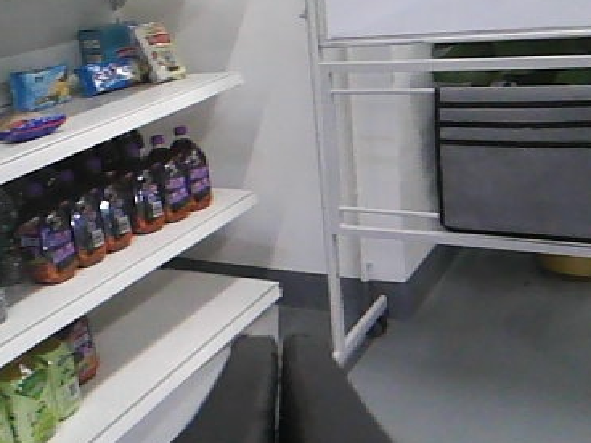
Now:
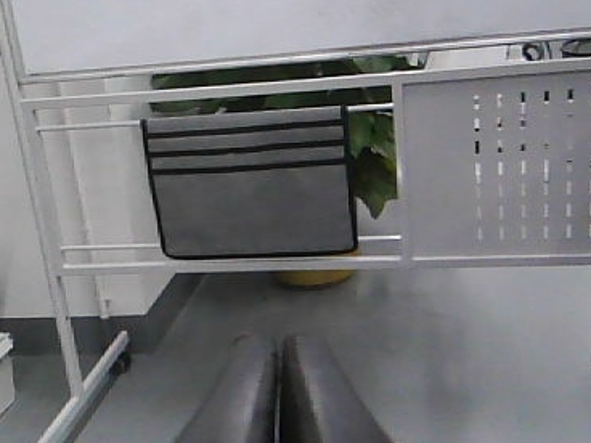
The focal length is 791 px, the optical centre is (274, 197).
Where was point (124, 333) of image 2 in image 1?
[383, 297]
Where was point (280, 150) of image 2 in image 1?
[584, 128]
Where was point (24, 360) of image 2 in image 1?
[286, 310]
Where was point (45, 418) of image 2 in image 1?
hidden
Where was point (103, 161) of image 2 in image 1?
[382, 127]
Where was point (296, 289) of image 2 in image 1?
[561, 278]
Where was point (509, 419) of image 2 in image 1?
out of view
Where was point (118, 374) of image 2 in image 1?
[375, 337]
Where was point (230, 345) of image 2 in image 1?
[489, 325]
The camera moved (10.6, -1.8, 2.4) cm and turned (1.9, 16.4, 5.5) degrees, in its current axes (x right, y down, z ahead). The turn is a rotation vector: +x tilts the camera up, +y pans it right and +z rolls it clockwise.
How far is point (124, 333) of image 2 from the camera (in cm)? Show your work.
Match in image 1: (383, 297)
Lens distortion: small
Corrected for the turn = (383, 297) rotated by (-1.9, -16.4, -5.5) degrees = (166, 324)
Shift in x = 166 - 124 = 42 px
Pixels from centre = 166 - 274 = -108 px
Depth = (focal length * move right - pixels from centre * move ahead) / shift = (791 * 10.6 - (-108) * 2.4) / 42 = (8384.6 - (-259.2)) / 42 = 8643.8 / 42 = 205.8 cm
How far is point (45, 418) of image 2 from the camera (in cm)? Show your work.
Match in image 1: hidden, so can't triangulate
Depth by eye ~ 189.9 cm
